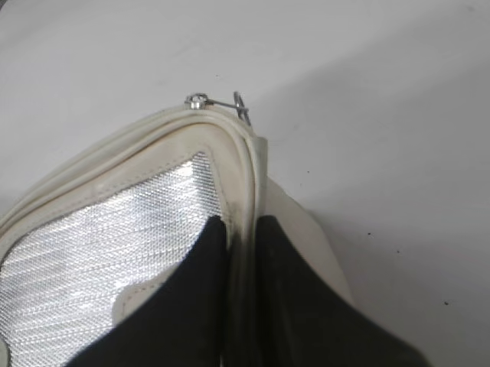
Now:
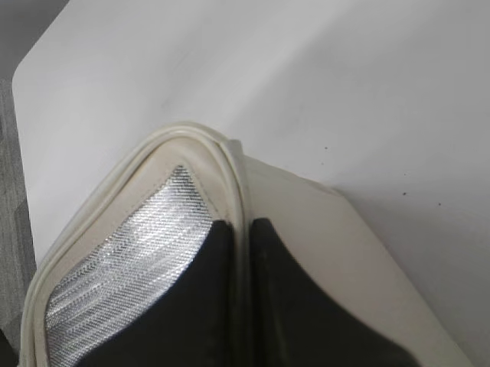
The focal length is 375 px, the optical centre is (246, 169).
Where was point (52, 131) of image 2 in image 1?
[30, 68]
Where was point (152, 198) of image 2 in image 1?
[162, 176]
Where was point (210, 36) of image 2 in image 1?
[230, 30]
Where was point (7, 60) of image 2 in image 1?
out of view
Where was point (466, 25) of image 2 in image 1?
[477, 104]
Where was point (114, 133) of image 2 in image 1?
[99, 92]
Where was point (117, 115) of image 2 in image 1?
[108, 75]
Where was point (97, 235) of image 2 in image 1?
[90, 195]
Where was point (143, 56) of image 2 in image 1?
[154, 26]
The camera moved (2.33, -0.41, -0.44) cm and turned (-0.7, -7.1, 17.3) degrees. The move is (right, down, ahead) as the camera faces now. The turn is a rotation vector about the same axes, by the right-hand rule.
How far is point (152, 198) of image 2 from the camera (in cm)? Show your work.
Match in image 1: (162, 176)
Lens distortion: small
Without the rotation = (162, 176) rotated by (0.7, 7.1, -17.3) degrees = (214, 189)
Shift in x = 214 - 152 = 62 px
Pixels from centre = 214 - 246 = -32 px
Depth = (focal length * move right - pixels from centre * move ahead) / shift = (375 * 2.33 - (-32) * (-0.44)) / 62 = (873.75 - 14.08) / 62 = 859.67 / 62 = 13.9 cm
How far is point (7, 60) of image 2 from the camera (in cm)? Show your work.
Match in image 1: out of view, so can't triangulate
Depth by eye ~ 61.8 cm
